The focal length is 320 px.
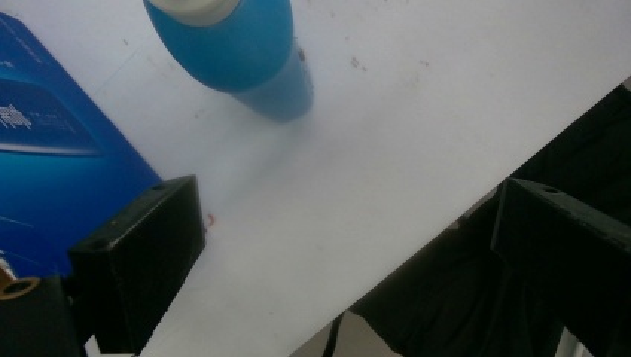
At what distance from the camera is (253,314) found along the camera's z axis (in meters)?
0.30

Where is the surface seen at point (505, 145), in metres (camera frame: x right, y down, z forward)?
(0.164, -0.029, 0.277)

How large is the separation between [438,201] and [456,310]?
0.668 ft

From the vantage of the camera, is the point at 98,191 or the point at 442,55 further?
the point at 442,55

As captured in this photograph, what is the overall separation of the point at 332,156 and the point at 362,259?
9.7 cm

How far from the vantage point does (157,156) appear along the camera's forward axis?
11.30 inches

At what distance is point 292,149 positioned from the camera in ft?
0.93

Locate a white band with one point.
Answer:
(200, 9)

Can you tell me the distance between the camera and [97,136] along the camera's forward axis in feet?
0.82

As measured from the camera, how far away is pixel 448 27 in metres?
0.27

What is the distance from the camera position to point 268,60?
12.2 centimetres

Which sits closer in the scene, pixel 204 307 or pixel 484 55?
pixel 484 55

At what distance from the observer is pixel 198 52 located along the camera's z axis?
111mm

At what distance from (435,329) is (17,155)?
1.456 feet

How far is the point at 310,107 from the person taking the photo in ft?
0.91

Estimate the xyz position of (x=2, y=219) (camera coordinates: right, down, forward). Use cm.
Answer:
(-14.6, 1.9, 14.9)

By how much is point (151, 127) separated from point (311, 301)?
0.701ft

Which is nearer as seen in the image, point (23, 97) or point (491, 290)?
point (23, 97)
